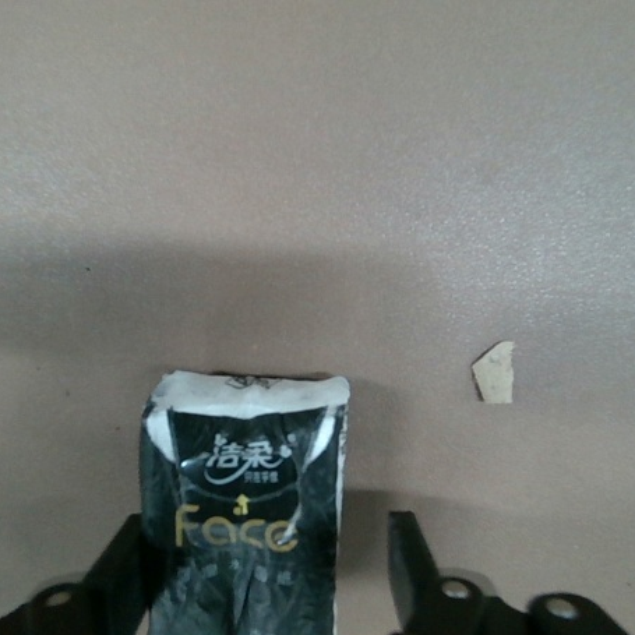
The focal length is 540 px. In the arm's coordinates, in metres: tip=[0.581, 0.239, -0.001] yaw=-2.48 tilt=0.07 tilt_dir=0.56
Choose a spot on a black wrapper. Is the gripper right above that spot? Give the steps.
Black wrapper: at (244, 517)
Going straight down, the gripper lands at: (272, 533)
Gap right in the picture ≈ -0.002 m
Gap up in the picture ≈ 0.020 m
Picture right, in the arm's axes = (cos(yaw), sin(yaw)) = (cos(-2.48), sin(-2.48)) = (-0.789, -0.614)
Picture up, in the arm's axes = (-sin(yaw), cos(yaw)) = (0.614, -0.789)
Move = gap right * picture right + gap up * picture up = -0.002 * (-0.789, -0.614) + 0.020 * (0.614, -0.789) = (0.014, -0.015) m
Target = tip + move = (0.581, 0.239) + (0.014, -0.015) = (0.595, 0.224) m
Distance to move = sqrt(0.014^2 + (-0.015)^2) = 0.021 m
Lined up (within 0.02 m)? 0.021 >= 0.02, so no
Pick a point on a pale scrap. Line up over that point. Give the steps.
Pale scrap: at (493, 371)
Going straight down, the gripper lands at: (272, 533)
Gap right in the picture ≈ 0.065 m
Gap up in the picture ≈ 0.049 m
Picture right, in the arm's axes = (cos(yaw), sin(yaw)) = (cos(-2.48), sin(-2.48)) = (-0.789, -0.614)
Picture up, in the arm's axes = (-sin(yaw), cos(yaw)) = (0.614, -0.789)
Move = gap right * picture right + gap up * picture up = 0.065 * (-0.789, -0.614) + 0.049 * (0.614, -0.789) = (-0.021, -0.079) m
Target = tip + move = (0.581, 0.239) + (-0.021, -0.079) = (0.560, 0.160) m
Distance to move = sqrt((-0.021)^2 + (-0.079)^2) = 0.082 m
Lined up already (within 0.02 m)? 0.082 >= 0.02, so no
